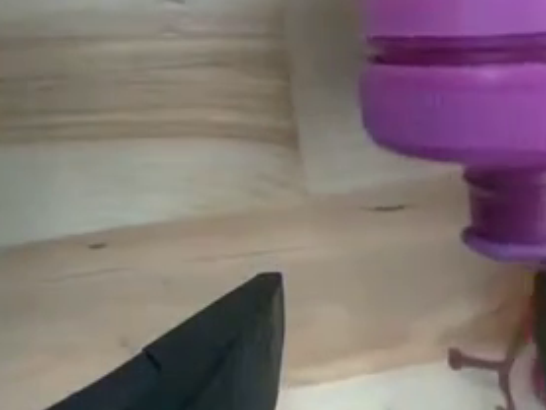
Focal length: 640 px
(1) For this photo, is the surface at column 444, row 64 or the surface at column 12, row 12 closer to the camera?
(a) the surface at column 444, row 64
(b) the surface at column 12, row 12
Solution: a
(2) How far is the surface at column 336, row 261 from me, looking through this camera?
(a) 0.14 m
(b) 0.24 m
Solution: a
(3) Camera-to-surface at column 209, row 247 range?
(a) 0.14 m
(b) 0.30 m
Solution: a
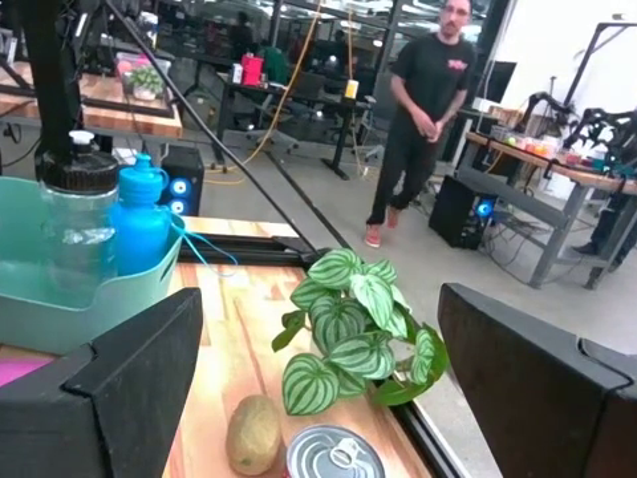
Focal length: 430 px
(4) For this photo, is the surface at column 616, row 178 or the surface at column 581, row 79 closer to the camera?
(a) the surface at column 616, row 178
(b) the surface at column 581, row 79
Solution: a
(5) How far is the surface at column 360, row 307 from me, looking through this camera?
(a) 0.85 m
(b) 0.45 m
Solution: b
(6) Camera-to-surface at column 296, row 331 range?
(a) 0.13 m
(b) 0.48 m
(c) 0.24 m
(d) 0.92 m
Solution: b
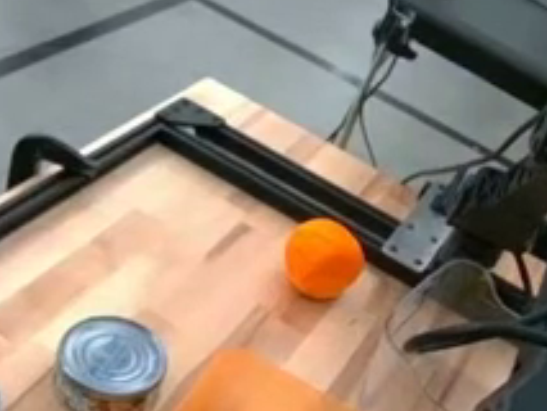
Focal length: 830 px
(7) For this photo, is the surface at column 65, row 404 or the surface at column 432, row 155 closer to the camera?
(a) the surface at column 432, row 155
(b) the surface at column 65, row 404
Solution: b
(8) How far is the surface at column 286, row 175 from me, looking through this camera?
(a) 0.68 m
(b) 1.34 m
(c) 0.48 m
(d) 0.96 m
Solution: d
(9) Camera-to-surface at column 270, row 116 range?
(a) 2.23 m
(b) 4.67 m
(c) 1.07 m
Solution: c
